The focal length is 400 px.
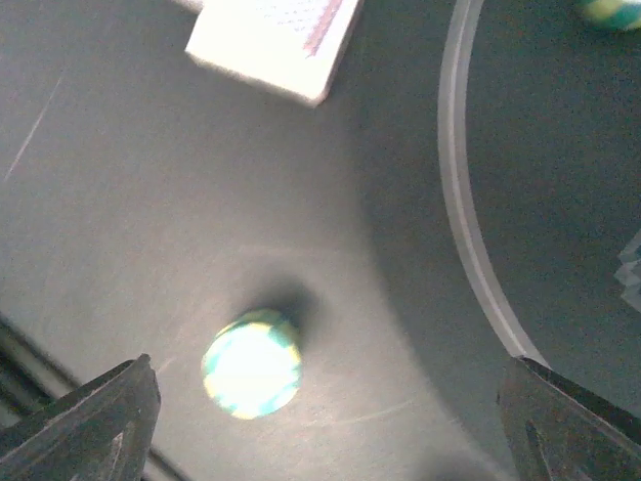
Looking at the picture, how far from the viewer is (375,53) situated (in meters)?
0.196

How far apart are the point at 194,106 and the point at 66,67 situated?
0.072 meters

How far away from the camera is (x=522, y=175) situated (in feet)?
0.642

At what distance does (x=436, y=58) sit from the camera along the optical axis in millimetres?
195

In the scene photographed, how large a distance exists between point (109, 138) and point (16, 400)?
15.3 cm

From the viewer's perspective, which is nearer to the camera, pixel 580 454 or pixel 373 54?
pixel 580 454

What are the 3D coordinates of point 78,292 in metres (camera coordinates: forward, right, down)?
(0.213, -0.130, 0.028)

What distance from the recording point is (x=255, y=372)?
0.169 metres

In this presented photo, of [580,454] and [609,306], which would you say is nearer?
[580,454]

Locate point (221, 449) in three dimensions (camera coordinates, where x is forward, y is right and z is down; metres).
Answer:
(0.212, -0.053, 0.112)

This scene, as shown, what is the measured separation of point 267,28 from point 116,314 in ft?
0.535

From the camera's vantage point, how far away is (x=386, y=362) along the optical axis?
20.5 centimetres

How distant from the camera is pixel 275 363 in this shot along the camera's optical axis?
17.0 cm

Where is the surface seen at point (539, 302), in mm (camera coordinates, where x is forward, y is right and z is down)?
(198, 108, 31)

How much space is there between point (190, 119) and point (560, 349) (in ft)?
0.720

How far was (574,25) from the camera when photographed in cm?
19.1

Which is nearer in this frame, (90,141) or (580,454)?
(580,454)

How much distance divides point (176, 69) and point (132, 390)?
173 mm

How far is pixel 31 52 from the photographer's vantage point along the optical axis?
207mm

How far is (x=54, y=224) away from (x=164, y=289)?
6.9 cm

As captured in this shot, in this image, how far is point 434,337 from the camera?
0.201m
